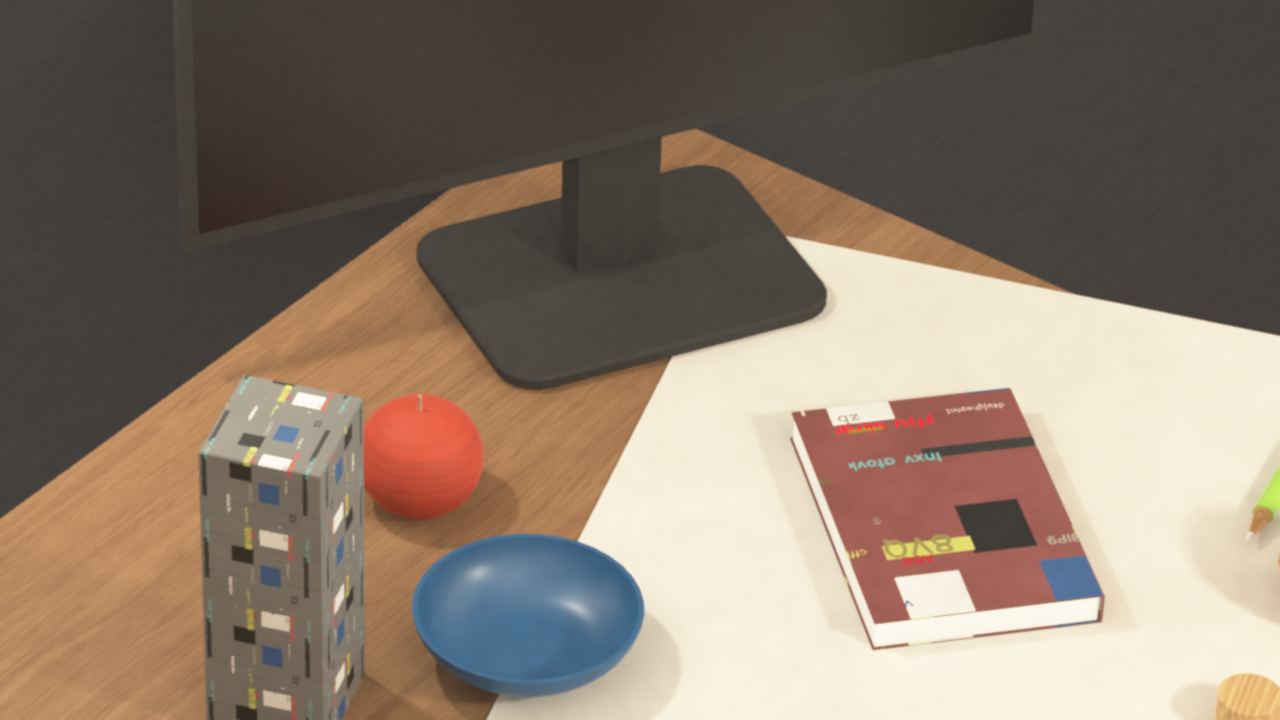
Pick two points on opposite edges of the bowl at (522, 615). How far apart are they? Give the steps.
Real size ≈ 12.9 cm
Opposite edges: (413, 615), (643, 615)
Apparent size = 643 − 413 = 230 px
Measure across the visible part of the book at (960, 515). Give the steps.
Real size ≈ 13.9 cm
Opposite edges: (826, 532), (1062, 503)
Apparent size = √((1062 − 826)² + (532 − 503)²) = 238 px
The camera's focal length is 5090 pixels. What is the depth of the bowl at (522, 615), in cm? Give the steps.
Depth = focal length × real size / apparent size = 5090 × 12.9 / 230 = 285.5 cm
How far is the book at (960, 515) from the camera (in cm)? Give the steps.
Depth = focal length × real size / apparent size = 5090 × 13.9 / 238 = 297.3 cm
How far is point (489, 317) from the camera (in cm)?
310.0
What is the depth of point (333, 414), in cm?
271.9
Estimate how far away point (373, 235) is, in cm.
448.8
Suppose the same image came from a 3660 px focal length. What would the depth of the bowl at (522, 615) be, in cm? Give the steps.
Depth = focal length × real size / apparent size = 3660 × 12.9 / 230 = 205.3 cm
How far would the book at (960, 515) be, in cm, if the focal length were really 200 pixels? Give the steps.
Depth = focal length × real size / apparent size = 200 × 13.9 / 238 = 11.7 cm
